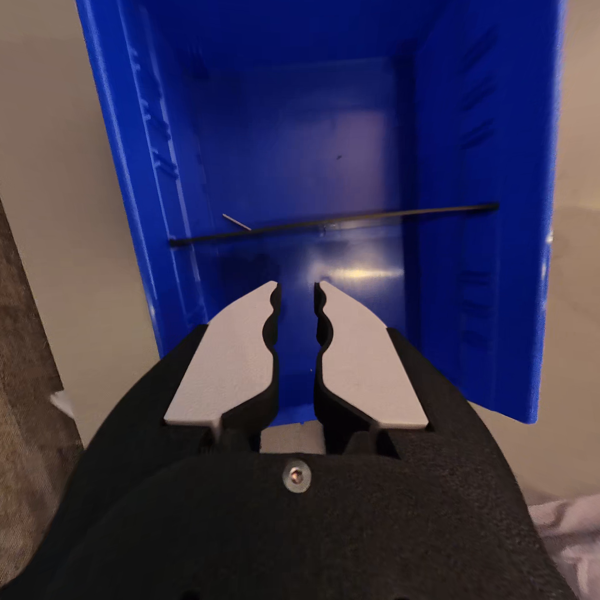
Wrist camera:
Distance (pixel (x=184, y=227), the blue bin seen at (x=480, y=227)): 19.8cm.
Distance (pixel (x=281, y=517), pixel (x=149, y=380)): 5.2cm.
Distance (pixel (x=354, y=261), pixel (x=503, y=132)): 12.5cm.
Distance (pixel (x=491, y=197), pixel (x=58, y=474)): 162.8cm.
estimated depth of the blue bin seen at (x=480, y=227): 17.0cm.
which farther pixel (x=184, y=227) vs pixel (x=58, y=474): Pixel (x=58, y=474).
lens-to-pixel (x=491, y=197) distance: 16.0cm.
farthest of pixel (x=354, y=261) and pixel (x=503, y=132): Pixel (x=354, y=261).
